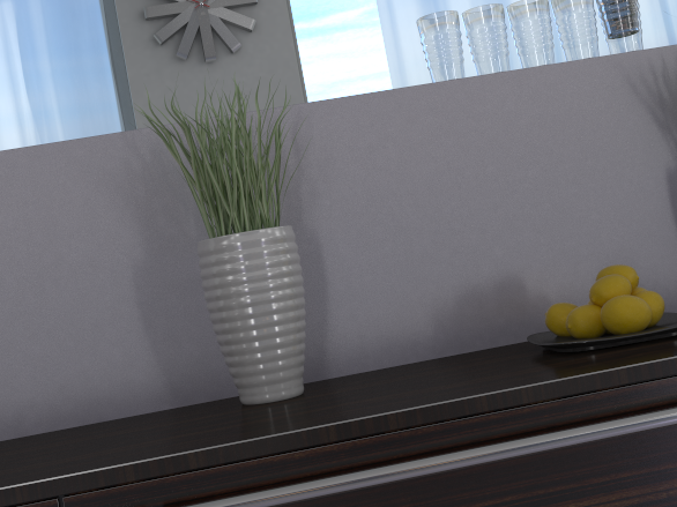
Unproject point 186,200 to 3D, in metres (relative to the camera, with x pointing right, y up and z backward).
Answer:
(-0.24, 0.08, -1.62)

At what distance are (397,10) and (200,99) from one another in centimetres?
103

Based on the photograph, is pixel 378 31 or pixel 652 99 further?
pixel 378 31

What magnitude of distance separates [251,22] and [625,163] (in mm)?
3014

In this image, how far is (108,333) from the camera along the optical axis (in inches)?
62.6

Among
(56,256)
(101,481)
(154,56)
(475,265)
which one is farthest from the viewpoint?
(154,56)

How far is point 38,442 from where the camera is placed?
145 cm

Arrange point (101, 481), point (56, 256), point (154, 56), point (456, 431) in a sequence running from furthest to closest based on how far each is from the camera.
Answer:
point (154, 56), point (56, 256), point (456, 431), point (101, 481)

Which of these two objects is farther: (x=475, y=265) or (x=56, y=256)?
(x=475, y=265)

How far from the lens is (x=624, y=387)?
4.05 ft

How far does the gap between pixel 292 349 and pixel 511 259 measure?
1.46 ft

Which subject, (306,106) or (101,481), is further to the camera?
(306,106)

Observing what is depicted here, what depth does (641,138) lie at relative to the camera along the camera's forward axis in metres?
1.76

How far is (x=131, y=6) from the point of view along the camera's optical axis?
4466 millimetres

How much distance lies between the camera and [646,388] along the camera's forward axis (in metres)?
1.24

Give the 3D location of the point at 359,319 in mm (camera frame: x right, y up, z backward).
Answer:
(34, -106, -1662)

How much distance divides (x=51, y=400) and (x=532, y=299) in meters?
0.79

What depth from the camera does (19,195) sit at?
5.17 feet

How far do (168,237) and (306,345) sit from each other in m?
0.28

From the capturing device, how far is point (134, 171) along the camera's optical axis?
161 centimetres

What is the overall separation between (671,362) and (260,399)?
0.55 meters

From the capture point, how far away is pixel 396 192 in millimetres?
1682

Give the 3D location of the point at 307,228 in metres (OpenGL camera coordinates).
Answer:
(-0.05, 0.04, -1.65)
